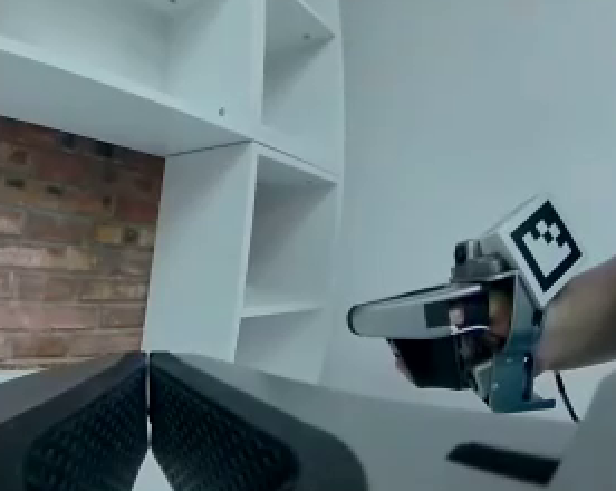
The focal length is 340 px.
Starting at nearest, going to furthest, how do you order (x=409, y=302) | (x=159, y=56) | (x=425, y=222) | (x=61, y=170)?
1. (x=409, y=302)
2. (x=61, y=170)
3. (x=159, y=56)
4. (x=425, y=222)

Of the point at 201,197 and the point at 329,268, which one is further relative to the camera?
the point at 329,268

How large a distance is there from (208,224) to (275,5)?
466 millimetres

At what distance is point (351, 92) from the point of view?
1123 mm

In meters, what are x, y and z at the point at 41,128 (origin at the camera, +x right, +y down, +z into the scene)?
(-0.454, -0.207, 0.440)

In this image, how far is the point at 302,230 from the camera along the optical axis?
2.479 feet

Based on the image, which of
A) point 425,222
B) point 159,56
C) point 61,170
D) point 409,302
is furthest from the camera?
point 425,222

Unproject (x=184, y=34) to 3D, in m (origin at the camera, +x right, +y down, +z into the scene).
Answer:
(-0.215, -0.426, 0.569)

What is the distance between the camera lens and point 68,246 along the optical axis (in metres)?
0.52

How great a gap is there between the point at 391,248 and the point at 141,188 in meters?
0.73

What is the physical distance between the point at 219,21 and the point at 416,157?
27.89 inches

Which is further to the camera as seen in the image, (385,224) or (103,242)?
(385,224)

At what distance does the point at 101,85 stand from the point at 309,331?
24.12 inches

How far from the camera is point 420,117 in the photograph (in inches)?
40.65

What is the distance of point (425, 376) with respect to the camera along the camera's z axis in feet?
1.04

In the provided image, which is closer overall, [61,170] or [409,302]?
[409,302]

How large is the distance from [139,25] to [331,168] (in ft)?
1.61

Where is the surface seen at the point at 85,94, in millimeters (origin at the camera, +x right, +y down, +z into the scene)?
(-242, -176, 303)

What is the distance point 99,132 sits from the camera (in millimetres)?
453

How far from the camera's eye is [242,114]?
0.49 metres

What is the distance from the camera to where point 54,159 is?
47.1 centimetres

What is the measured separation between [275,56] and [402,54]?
0.47 meters

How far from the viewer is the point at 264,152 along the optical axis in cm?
51.6
